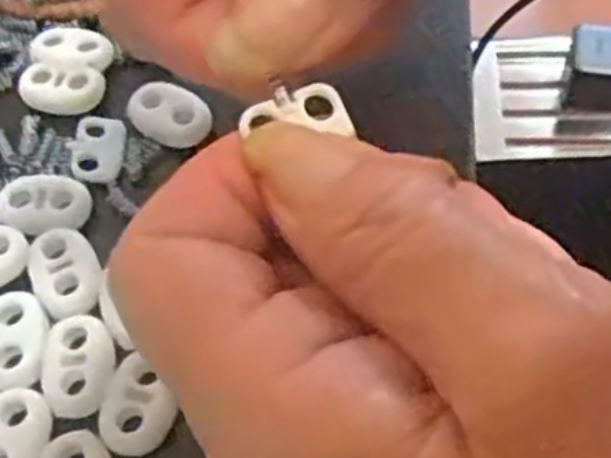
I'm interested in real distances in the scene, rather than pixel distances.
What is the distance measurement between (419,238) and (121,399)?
9.3cm

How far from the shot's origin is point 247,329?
0.439ft

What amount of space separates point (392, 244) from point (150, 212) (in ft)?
0.134

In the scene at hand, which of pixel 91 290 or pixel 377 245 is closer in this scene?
pixel 377 245

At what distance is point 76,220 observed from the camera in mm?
223

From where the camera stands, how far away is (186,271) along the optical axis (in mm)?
141

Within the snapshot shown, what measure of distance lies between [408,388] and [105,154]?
0.129 metres

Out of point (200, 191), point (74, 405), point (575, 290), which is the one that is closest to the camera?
point (575, 290)

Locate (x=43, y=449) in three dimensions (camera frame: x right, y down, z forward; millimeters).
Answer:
(-53, 44, 193)

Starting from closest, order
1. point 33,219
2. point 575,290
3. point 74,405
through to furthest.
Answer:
1. point 575,290
2. point 74,405
3. point 33,219

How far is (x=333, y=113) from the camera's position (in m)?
0.162

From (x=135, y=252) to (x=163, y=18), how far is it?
41 mm

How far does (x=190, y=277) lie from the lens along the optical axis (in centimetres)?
14.1

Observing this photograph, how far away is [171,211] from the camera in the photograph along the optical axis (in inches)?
5.89

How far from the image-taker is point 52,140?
236 millimetres

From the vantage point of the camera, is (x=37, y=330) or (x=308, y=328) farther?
(x=37, y=330)

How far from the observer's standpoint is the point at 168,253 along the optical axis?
0.143m

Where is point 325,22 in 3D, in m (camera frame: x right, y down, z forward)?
(0.003, -0.035, 0.157)

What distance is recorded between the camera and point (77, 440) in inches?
7.64

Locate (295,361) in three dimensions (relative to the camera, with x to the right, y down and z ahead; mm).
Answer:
(-1, 18, 130)

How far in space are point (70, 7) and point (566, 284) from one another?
0.177 meters

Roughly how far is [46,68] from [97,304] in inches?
2.84

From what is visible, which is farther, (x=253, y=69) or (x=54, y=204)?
(x=54, y=204)
